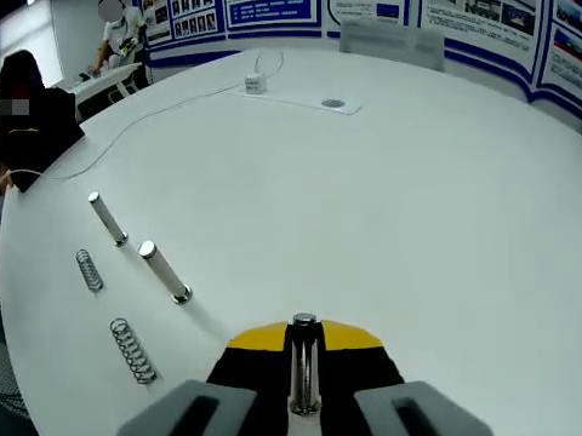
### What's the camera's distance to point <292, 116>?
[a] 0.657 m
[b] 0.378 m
b

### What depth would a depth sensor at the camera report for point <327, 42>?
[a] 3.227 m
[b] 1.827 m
b

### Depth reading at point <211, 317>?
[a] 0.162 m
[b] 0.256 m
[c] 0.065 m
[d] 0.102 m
a

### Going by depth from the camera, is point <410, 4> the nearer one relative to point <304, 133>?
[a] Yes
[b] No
b

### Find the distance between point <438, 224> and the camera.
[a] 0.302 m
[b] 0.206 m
b

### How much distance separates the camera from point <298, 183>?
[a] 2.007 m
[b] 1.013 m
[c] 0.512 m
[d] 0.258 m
d

